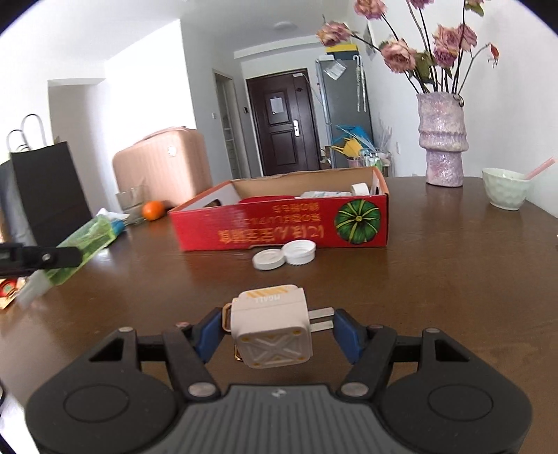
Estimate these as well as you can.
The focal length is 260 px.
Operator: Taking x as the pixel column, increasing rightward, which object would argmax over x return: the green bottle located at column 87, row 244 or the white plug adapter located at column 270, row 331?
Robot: The white plug adapter.
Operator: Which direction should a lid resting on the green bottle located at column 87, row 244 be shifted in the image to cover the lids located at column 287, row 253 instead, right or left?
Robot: Right.
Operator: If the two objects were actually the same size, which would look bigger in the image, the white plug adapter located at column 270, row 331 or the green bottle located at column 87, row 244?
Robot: The white plug adapter.
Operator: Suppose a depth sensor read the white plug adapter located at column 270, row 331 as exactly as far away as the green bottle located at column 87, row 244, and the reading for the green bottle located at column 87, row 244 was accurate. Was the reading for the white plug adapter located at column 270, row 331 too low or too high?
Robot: Too high.
